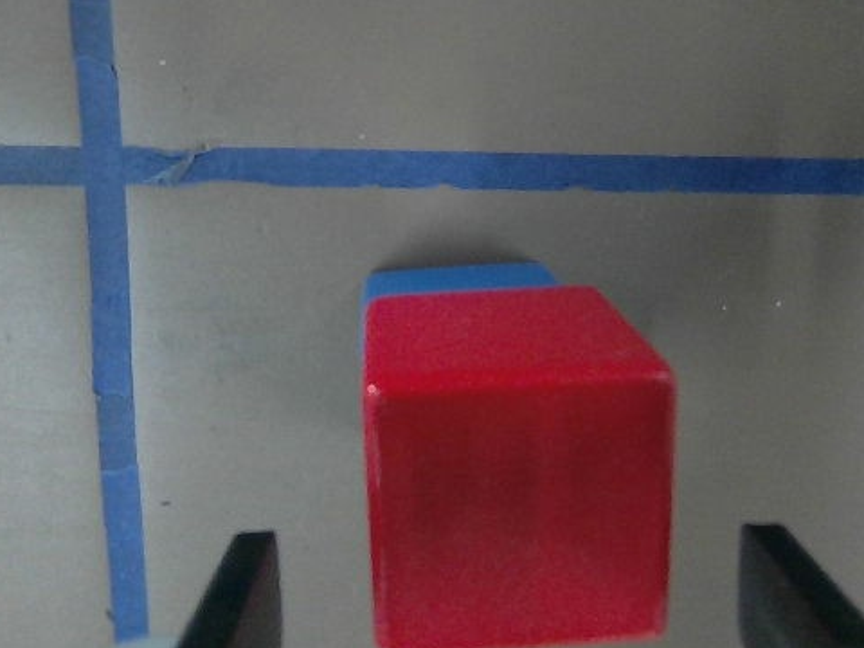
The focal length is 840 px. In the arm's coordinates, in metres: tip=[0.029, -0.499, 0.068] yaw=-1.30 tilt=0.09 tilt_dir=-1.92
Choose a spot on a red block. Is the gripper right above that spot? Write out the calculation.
Red block: pixel (513, 468)
Going straight down, the gripper lands at: (504, 553)
Gap right in the picture ≈ -0.001 m
Gap up in the picture ≈ 0.025 m
Picture right, in the arm's axes = (cos(yaw), sin(yaw)) = (cos(-1.30), sin(-1.30)) = (0.267, -0.964)
Picture up, in the arm's axes = (-sin(yaw), cos(yaw)) = (0.964, 0.267)
Move = gap right × picture right + gap up × picture up = -0.001 × (0.267, -0.964) + 0.025 × (0.964, 0.267) = (0.024, 0.008) m
Target = tip + move = (0.029, -0.499) + (0.024, 0.008) = (0.053, -0.491) m
Distance to move = √(0.024² + 0.008²) = 0.025 m
Lined up (within 0.02 m)? 0.025 ≥ 0.02, so no
